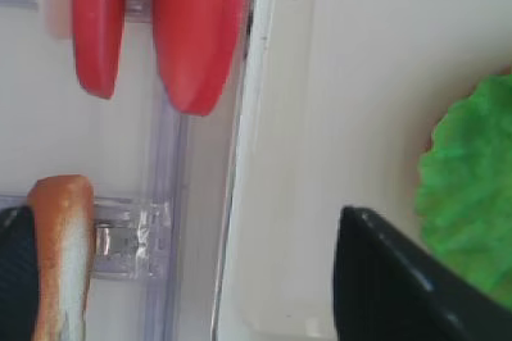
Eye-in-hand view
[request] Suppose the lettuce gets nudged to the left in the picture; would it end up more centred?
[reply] yes
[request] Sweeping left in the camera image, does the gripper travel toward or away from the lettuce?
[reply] away from
